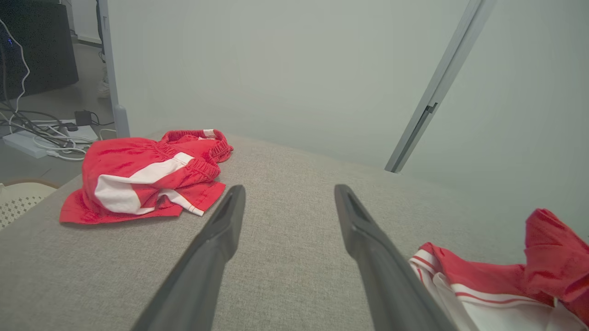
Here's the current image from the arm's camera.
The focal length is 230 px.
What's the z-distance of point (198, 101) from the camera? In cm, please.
72.8 cm
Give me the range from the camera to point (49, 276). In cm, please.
17.8 cm
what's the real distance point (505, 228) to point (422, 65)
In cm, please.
47.9 cm
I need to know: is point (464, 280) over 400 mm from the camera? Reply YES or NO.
NO
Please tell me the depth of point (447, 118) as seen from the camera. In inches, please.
28.1 in
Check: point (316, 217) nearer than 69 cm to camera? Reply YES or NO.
YES
